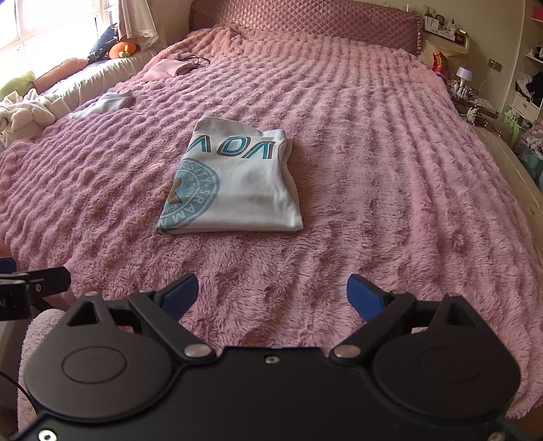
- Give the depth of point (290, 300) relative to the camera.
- 36 centimetres.
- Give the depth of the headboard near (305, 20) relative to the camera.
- 155 centimetres.
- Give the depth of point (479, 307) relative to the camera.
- 27 centimetres.
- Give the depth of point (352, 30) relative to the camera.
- 151 centimetres.
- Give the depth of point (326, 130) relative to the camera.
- 66 centimetres.
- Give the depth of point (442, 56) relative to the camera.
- 134 centimetres.
